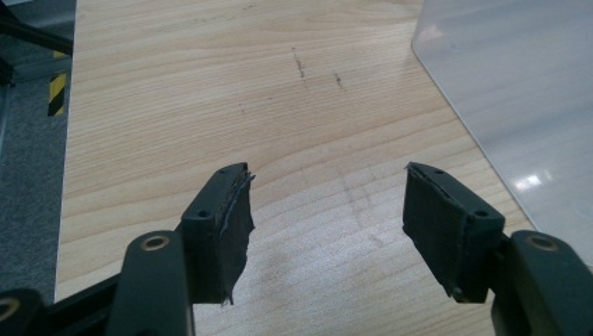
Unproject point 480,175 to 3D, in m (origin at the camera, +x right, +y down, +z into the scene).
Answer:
(0.097, 0.005, 0.158)

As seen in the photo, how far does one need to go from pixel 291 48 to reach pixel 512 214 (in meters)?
0.164

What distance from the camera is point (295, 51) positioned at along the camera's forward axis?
208 millimetres

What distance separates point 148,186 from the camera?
16.3 cm

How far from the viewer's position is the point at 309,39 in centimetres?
21.3

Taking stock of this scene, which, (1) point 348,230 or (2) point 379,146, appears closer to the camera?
(1) point 348,230

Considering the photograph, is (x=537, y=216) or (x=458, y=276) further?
(x=537, y=216)

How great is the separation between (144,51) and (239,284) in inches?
6.93

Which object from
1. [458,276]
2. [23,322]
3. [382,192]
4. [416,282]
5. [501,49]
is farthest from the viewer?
[501,49]

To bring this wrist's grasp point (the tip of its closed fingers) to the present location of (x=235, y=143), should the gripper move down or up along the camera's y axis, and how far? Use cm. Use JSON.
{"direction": "up", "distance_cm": 2.0}

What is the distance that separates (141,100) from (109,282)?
0.512 ft

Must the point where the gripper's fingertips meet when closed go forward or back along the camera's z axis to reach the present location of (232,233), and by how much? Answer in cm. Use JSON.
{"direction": "back", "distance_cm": 3.3}

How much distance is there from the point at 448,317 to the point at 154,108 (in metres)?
0.193

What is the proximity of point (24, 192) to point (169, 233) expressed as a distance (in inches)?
41.75

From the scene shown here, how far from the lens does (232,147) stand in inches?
6.80

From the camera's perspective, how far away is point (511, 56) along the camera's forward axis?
0.196m

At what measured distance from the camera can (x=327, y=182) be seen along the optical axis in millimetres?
160

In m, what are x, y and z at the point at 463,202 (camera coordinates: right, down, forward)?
(0.042, 0.009, 0.075)

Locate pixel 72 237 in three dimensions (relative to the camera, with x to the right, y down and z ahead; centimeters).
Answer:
(-11.3, 3.6, 15.1)

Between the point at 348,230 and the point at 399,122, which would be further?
the point at 399,122

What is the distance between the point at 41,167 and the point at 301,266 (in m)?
1.044

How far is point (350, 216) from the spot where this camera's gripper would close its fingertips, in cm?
4.5

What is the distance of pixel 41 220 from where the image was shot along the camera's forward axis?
0.798 metres

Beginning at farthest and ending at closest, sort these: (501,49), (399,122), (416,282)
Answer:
(501,49), (399,122), (416,282)

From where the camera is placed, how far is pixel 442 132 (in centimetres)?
17.2

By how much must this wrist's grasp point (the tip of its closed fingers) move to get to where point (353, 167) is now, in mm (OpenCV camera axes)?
(20, -6, 51)

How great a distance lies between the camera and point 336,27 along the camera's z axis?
0.217 meters
